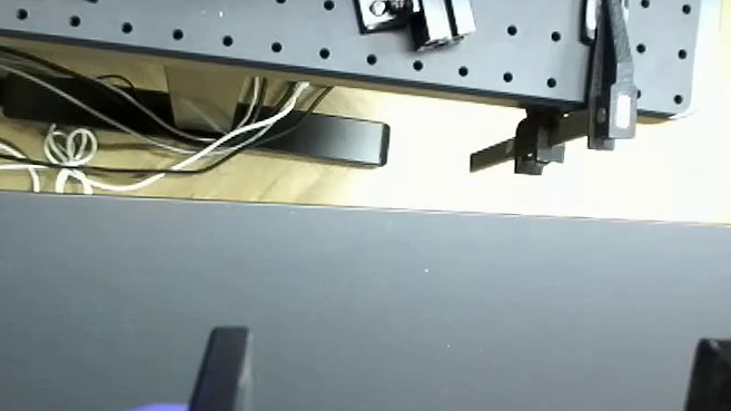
1. which one closer to camera, the point at (139, 125) or the point at (432, 354)?
point at (432, 354)
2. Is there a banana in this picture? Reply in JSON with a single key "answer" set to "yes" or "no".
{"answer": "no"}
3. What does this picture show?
It shows a plain grey surface below a dark board with rows of holes and a clamp on its edge, with black and white cables and a wooden-looking floor visible in the gap between them.
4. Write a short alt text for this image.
A gap between a grey surface and a board full of holes, with tangled cables below.
